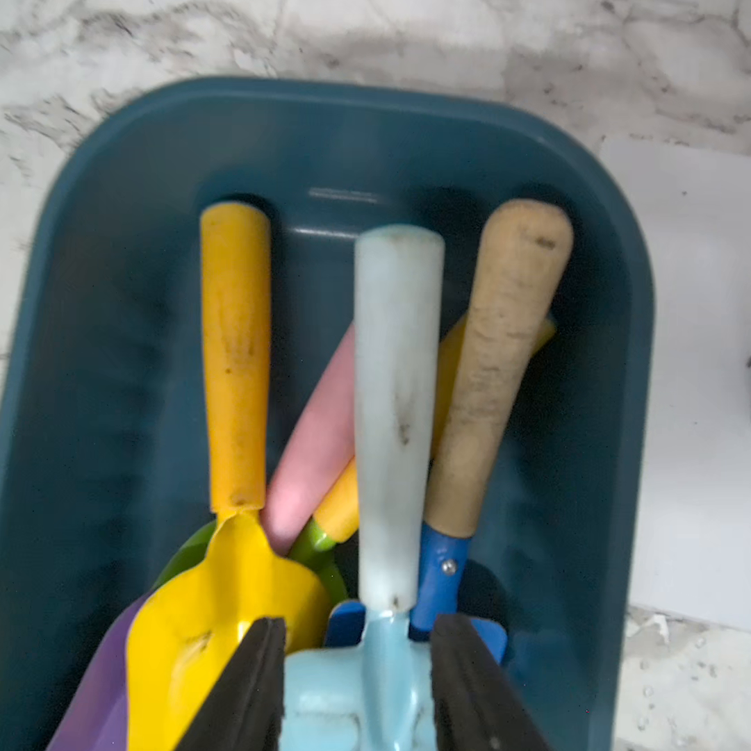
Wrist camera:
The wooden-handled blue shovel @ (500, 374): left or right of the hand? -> Right, that's it.
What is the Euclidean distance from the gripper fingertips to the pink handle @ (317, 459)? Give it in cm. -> My estimate: 6.4 cm.
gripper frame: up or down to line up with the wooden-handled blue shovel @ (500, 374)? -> To aim directly at the wooden-handled blue shovel @ (500, 374), the end effector must shift, in its own frame, up.
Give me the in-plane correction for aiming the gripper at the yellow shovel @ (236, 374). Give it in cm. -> Move 3.7 cm to the left and 2.2 cm up.
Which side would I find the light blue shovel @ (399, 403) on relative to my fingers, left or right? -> right
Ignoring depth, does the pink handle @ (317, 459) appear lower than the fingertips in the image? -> No.
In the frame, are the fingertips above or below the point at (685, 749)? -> In the frame, the fingertips are above the point at (685, 749).
